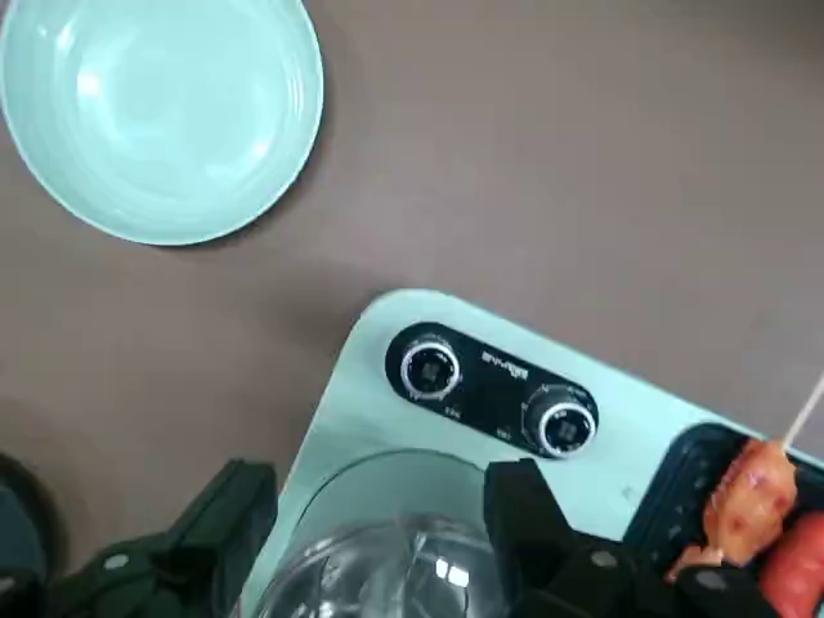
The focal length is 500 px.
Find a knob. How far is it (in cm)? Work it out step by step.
Location: (561, 415)
Opposite edges: (526, 419), (596, 425)
Size in pixels = √((596 - 526)² + (425 - 419)²) = 70 px
Real size ≈ 3.9 cm
Depth = focal length · real size / size in pixels = 500 · 3.9 / 70 = 27.9 cm
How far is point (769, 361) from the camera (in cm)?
35.5
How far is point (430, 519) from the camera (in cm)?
22.5
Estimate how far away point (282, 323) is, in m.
0.348
